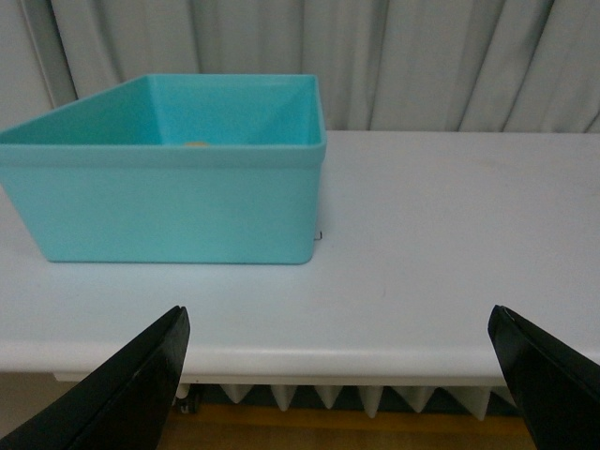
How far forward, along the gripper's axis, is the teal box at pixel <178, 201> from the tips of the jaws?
0.188m
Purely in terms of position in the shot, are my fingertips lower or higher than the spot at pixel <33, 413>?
Higher
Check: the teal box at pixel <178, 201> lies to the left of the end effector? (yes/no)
Yes
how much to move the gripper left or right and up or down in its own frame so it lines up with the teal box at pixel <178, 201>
Left 0.103m, then down 0.057m
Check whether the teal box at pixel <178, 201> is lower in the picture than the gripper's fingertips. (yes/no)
No
